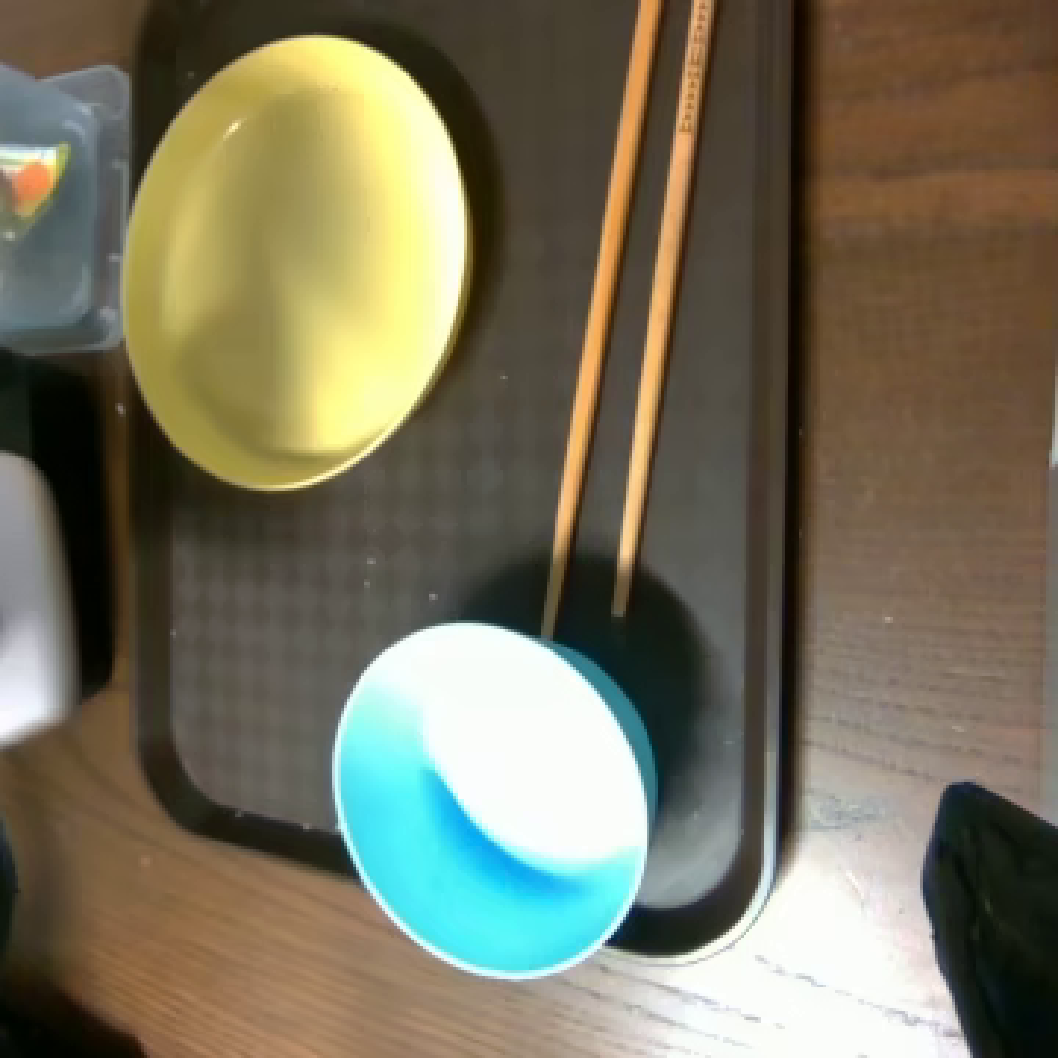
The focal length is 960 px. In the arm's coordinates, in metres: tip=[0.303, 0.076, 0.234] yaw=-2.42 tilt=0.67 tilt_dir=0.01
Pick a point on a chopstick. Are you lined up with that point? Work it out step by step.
Chopstick: at (639, 512)
Spot straight below the gripper: (843, 632)
Gap right in the picture: about -0.067 m
Gap up in the picture: about 0.038 m
Picture right, in the arm's axes = (cos(yaw), sin(yaw)) = (cos(-2.42), sin(-2.42)) = (-0.751, -0.661)
Picture up, in the arm's axes = (-sin(yaw), cos(yaw)) = (0.661, -0.751)
Move = gap right * picture right + gap up * picture up = -0.067 * (-0.751, -0.661) + 0.038 * (0.661, -0.751) = (0.075, 0.016) m
Goal = tip + move = (0.303, 0.076) + (0.075, 0.016) = (0.378, 0.092) m
Distance to move = sqrt(0.075^2 + 0.016^2) = 0.077 m
Lined up (within 0.02 m)? 0.077 >= 0.02, so no
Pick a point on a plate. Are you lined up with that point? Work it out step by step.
Plate: at (298, 236)
Spot straight below the gripper: (843, 632)
Gap right in the picture: about -0.217 m
Gap up in the picture: about 0.154 m
Picture right, in the arm's axes = (cos(yaw), sin(yaw)) = (cos(-2.42), sin(-2.42)) = (-0.751, -0.661)
Picture up, in the arm's axes = (-sin(yaw), cos(yaw)) = (0.661, -0.751)
Move = gap right * picture right + gap up * picture up = -0.217 * (-0.751, -0.661) + 0.154 * (0.661, -0.751) = (0.265, 0.028) m
Goal = tip + move = (0.303, 0.076) + (0.265, 0.028) = (0.568, 0.104) m
Distance to move = sqrt(0.265^2 + 0.028^2) = 0.266 m
Lined up (within 0.02 m)? 0.266 >= 0.02, so no
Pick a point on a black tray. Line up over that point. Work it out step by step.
Black tray: at (292, 577)
Spot straight below the gripper: (843, 632)
Gap right in the picture: about -0.224 m
Gap up in the picture: about 0.008 m
Picture right, in the arm's axes = (cos(yaw), sin(yaw)) = (cos(-2.42), sin(-2.42)) = (-0.751, -0.661)
Picture up, in the arm's axes = (-sin(yaw), cos(yaw)) = (0.661, -0.751)
Move = gap right * picture right + gap up * picture up = -0.224 * (-0.751, -0.661) + 0.008 * (0.661, -0.751) = (0.174, 0.142) m
Goal = tip + move = (0.303, 0.076) + (0.174, 0.142) = (0.477, 0.218) m
Distance to move = sqrt(0.174^2 + 0.142^2) = 0.225 m
Lined up before the move (within 0.02 m)? 0.225 >= 0.02, so no
